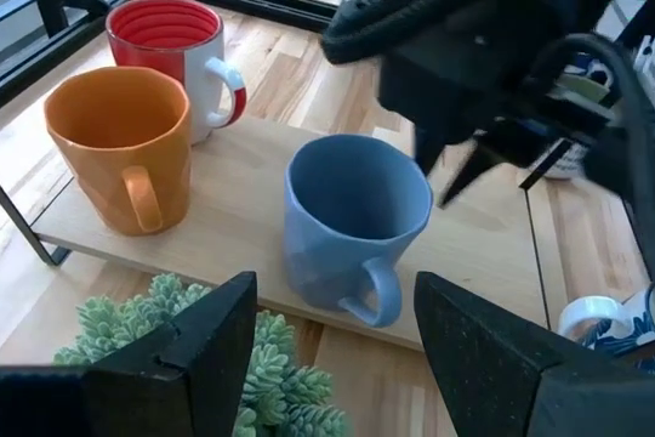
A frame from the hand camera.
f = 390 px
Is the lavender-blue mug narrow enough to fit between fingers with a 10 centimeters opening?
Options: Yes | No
Yes
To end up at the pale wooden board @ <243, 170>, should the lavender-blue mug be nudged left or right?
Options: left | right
left
